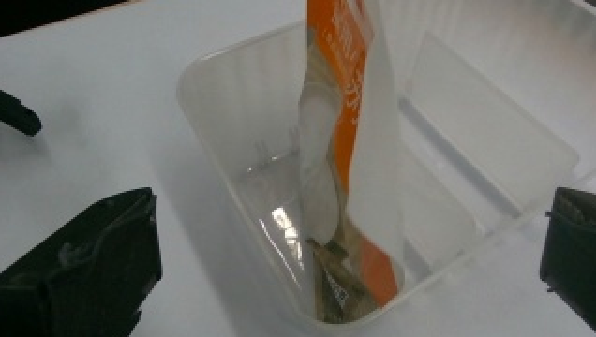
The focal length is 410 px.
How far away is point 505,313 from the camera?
0.22 metres

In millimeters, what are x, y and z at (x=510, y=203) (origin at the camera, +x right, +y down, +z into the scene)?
(139, 23, 259)

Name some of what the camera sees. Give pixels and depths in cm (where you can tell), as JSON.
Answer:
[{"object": "tub", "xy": [516, 75], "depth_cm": 28.6}, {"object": "packet", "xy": [353, 115]}]

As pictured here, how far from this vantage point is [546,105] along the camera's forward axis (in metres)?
0.27

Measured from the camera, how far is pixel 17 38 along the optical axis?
37.1 centimetres

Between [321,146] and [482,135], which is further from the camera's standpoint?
[482,135]

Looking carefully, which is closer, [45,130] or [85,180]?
[85,180]

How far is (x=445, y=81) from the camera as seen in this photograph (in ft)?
0.89

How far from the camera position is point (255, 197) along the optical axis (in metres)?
0.27

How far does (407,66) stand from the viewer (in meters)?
0.29

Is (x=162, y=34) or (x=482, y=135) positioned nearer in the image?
(x=482, y=135)

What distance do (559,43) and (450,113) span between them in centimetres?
7.7

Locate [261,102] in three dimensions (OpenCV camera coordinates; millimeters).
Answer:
(-21, -40, 245)

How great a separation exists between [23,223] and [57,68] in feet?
0.49

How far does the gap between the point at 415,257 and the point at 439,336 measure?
4.6 cm

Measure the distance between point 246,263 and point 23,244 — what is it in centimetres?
13.9

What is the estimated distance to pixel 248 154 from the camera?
10.55 inches

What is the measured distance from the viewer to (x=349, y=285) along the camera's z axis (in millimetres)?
204
